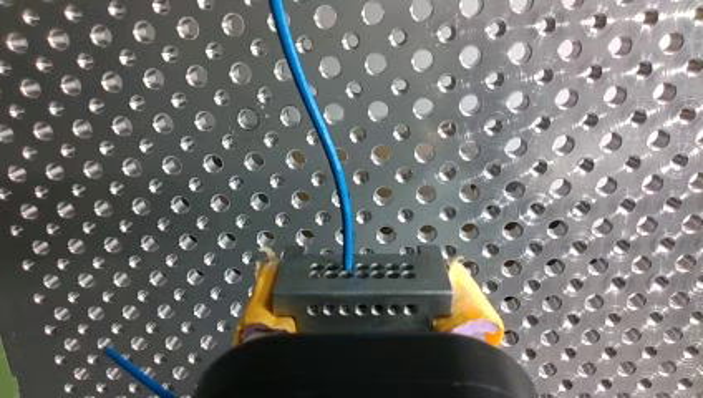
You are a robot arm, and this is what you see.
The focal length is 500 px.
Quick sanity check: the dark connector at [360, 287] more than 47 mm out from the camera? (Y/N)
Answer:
Y
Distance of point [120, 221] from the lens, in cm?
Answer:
Its depth is about 25.3 cm.
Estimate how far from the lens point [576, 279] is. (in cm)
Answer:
Roughly 24.6 cm.
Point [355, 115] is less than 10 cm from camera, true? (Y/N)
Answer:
N
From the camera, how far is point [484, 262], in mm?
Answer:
It's about 245 mm away.
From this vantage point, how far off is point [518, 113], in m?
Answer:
Roughly 0.219 m from the viewpoint.
